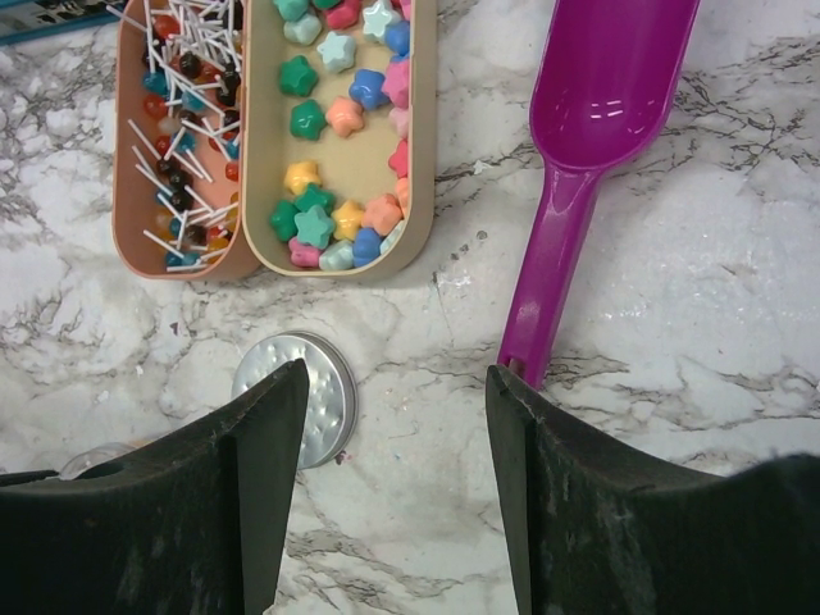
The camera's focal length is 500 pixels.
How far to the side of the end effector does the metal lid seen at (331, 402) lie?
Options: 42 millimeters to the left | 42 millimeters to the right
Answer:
42 millimeters to the left
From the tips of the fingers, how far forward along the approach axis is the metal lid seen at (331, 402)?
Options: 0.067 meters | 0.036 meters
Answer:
0.067 meters
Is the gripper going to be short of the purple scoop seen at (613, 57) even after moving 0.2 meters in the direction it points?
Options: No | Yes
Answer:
No
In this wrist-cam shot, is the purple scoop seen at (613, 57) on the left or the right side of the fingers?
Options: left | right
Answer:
right
